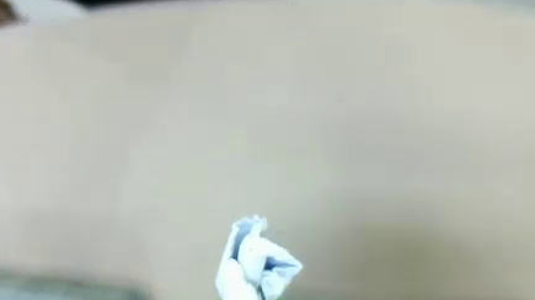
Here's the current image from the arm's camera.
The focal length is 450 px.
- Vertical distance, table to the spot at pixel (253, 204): 0.0 centimeters.
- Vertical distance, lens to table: 36.5 centimeters.
